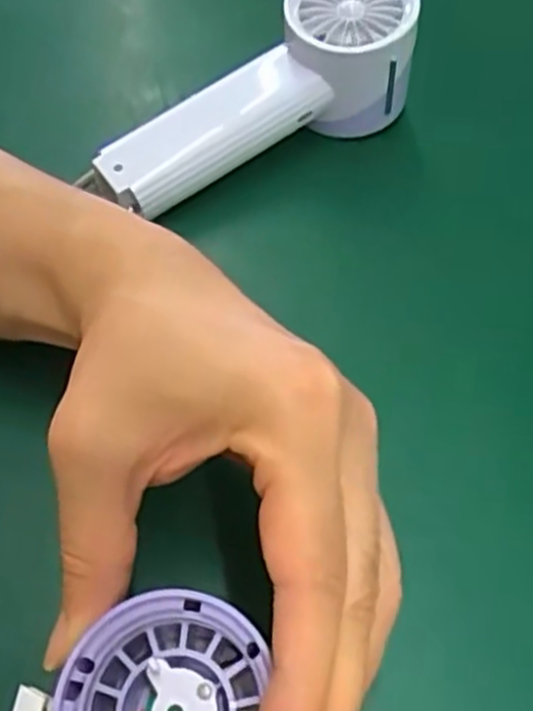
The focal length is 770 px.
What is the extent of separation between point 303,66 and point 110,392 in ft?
0.734

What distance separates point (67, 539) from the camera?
220 mm

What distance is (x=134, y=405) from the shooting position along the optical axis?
21.3cm

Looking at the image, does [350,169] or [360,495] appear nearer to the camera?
[360,495]

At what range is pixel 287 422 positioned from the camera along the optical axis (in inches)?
7.82

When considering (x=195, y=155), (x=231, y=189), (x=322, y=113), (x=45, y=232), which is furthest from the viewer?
(x=231, y=189)

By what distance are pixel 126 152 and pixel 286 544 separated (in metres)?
0.220

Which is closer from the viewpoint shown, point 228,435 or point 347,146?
point 228,435

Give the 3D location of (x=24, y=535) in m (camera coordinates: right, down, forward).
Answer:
(-0.099, 0.074, 0.315)

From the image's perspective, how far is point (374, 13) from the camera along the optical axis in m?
0.363

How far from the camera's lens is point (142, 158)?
35.0 centimetres

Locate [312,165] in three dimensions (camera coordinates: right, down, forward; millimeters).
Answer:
(25, -102, 411)

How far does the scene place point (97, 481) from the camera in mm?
214

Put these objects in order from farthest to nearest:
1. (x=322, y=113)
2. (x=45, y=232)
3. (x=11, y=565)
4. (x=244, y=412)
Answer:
(x=322, y=113) → (x=11, y=565) → (x=45, y=232) → (x=244, y=412)

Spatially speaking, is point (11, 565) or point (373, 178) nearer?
point (11, 565)

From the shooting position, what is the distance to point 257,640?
0.700 ft

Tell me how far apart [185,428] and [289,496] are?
0.035m

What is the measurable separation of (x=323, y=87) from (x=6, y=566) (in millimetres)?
259

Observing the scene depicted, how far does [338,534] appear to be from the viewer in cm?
19.7

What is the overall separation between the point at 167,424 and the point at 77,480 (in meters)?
0.031

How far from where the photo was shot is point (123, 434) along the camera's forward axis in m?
0.214

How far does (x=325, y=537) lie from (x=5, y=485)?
0.172m

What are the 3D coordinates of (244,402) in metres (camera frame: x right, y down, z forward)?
(-0.006, 0.012, 0.202)
